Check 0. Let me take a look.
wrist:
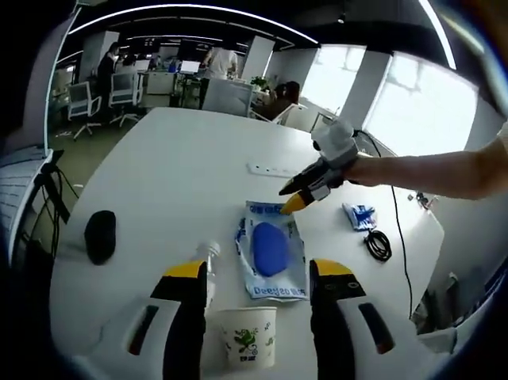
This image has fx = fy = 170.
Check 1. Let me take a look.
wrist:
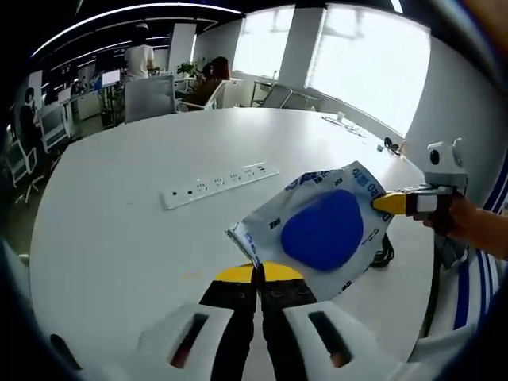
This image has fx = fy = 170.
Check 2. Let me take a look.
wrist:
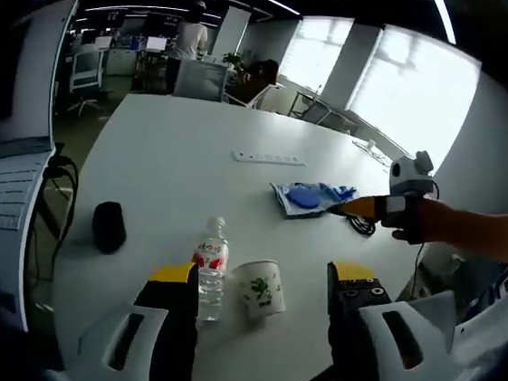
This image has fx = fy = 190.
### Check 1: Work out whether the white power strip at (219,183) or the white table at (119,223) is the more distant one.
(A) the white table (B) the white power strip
(B)

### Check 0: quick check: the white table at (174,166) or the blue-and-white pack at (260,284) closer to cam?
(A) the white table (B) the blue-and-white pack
(B)

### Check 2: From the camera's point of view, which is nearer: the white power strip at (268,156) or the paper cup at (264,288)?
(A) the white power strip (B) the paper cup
(B)

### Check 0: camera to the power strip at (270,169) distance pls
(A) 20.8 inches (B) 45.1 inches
(A)

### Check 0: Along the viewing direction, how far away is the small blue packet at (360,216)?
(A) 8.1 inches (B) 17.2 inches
(B)

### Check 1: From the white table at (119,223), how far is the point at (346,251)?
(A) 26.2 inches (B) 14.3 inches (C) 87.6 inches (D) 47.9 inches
(B)

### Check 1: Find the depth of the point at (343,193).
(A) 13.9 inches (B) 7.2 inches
(B)

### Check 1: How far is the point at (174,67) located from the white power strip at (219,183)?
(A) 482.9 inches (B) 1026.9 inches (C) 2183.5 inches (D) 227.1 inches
(D)

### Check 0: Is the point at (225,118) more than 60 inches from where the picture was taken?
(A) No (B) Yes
(A)

